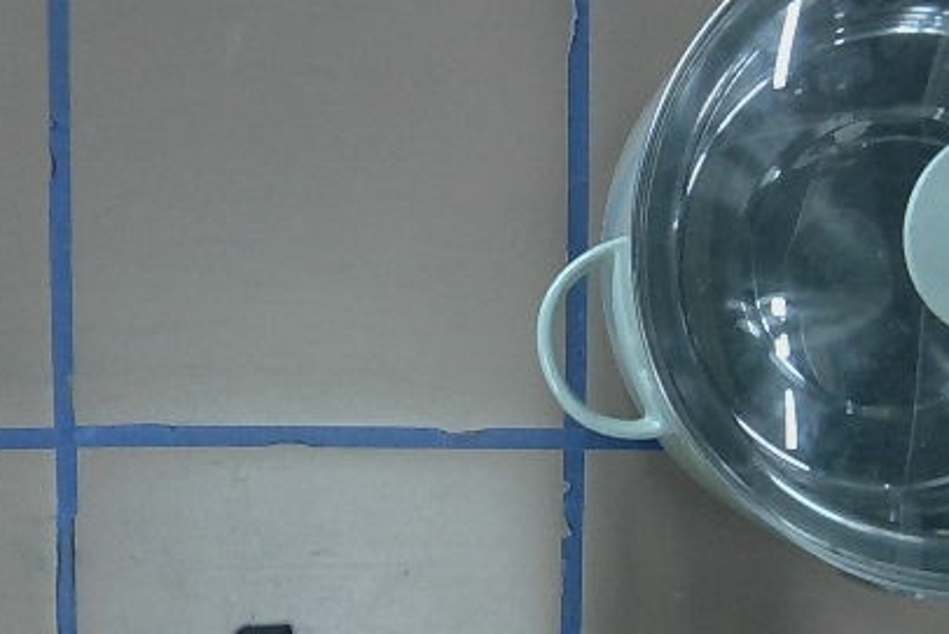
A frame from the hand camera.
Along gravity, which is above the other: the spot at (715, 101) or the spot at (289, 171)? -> the spot at (715, 101)
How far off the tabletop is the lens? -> 509 mm
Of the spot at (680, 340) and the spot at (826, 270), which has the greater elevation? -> the spot at (680, 340)
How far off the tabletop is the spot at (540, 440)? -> 0 mm
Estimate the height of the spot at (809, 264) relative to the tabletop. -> 72 mm
